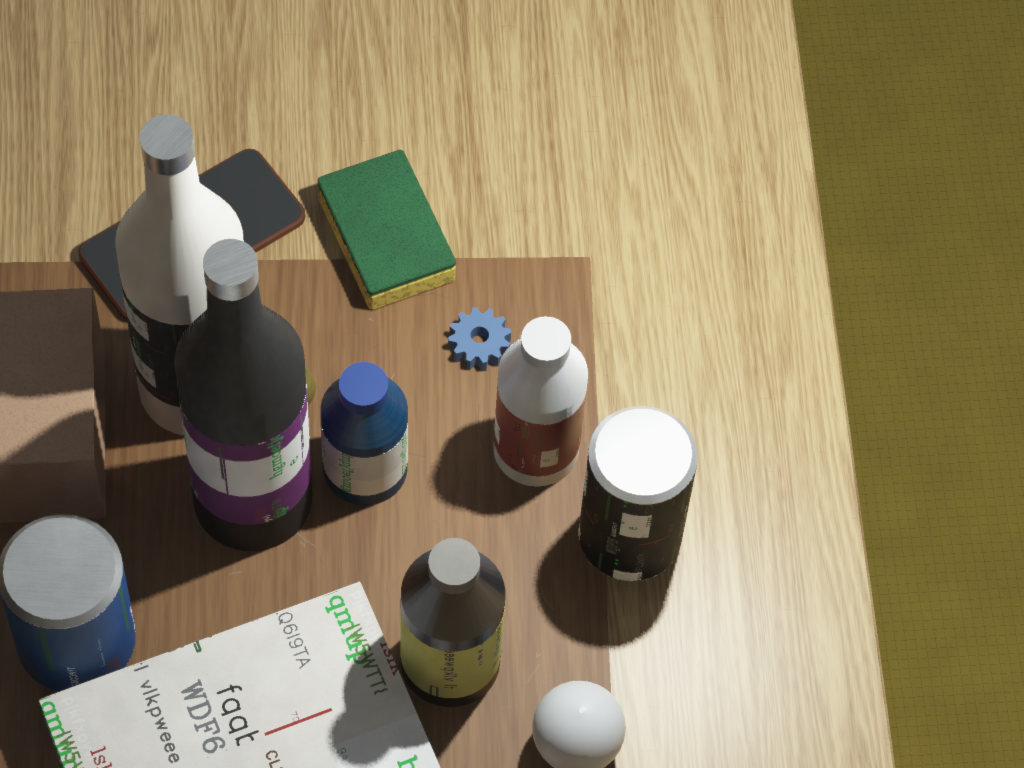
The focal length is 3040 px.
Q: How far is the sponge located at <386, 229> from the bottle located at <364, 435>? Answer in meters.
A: 0.19m
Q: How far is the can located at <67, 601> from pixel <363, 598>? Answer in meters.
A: 0.19m
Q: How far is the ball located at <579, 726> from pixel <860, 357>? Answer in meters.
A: 1.11m
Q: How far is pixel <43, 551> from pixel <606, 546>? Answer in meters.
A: 0.35m
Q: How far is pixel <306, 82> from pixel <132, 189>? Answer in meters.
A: 0.14m
